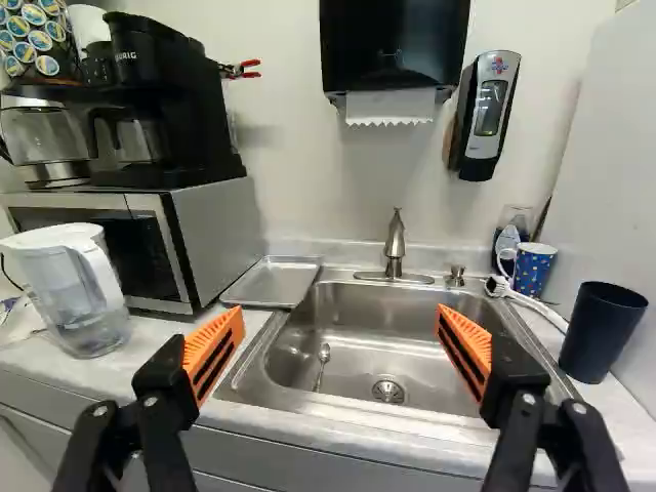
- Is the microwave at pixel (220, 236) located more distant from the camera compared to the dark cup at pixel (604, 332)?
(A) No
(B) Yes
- B
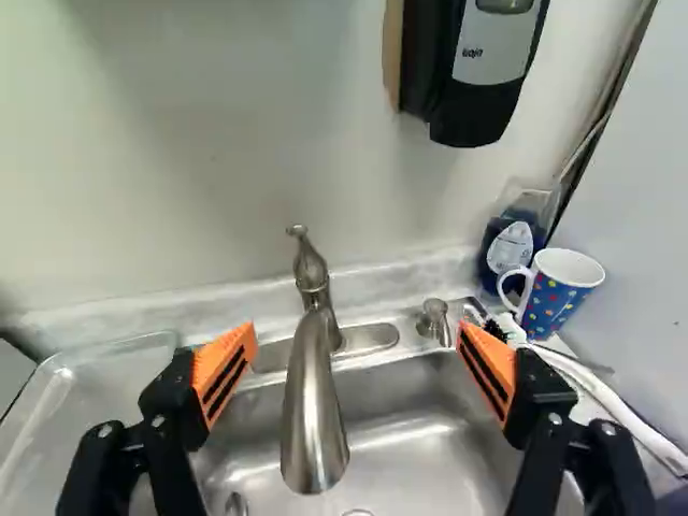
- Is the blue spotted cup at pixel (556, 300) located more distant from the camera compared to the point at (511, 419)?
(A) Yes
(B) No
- A
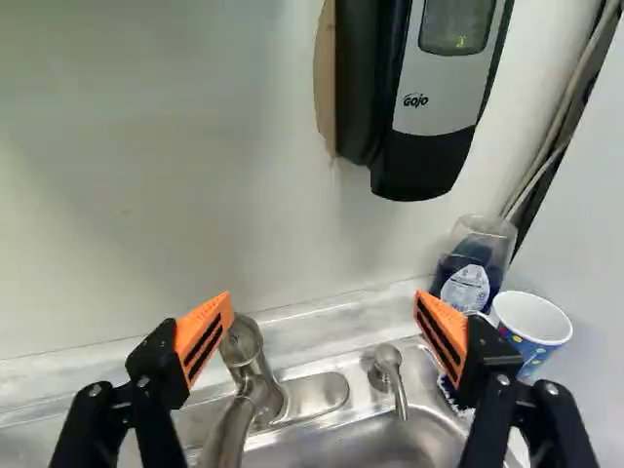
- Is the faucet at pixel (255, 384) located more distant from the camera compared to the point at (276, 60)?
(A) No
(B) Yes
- B
